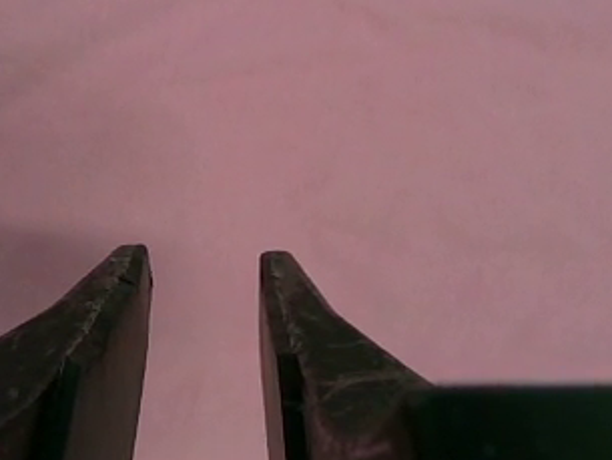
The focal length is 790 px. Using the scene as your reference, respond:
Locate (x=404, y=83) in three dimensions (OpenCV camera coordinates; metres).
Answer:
(0.028, -0.042, 0.228)

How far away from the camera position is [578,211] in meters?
0.255

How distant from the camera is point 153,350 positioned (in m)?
0.205

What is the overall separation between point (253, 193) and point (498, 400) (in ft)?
0.586

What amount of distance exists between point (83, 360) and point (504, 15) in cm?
18.9

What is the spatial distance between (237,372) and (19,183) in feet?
0.251

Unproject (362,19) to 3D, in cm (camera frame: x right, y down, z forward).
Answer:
(1.6, -5.9, 22.1)

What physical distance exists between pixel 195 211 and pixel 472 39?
0.322 feet

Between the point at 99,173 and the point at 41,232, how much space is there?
2.1 cm

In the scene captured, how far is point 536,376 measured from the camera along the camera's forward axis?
9.97 inches

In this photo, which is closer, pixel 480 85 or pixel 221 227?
pixel 221 227

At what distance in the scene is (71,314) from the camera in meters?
0.106

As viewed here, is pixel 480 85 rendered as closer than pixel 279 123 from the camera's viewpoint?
No

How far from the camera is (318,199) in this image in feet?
0.722

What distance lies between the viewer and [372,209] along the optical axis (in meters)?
0.227

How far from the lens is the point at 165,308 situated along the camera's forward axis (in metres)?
0.206

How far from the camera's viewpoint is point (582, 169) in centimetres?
25.4

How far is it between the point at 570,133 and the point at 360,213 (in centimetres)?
7.6

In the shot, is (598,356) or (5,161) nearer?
(5,161)

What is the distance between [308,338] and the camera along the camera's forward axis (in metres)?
0.100

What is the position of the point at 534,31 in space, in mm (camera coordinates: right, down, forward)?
(69, -61, 244)

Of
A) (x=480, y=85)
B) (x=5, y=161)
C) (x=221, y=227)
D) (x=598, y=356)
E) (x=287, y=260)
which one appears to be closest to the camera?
(x=287, y=260)

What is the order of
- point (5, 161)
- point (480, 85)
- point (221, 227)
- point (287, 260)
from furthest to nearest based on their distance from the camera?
point (480, 85) > point (221, 227) > point (5, 161) > point (287, 260)
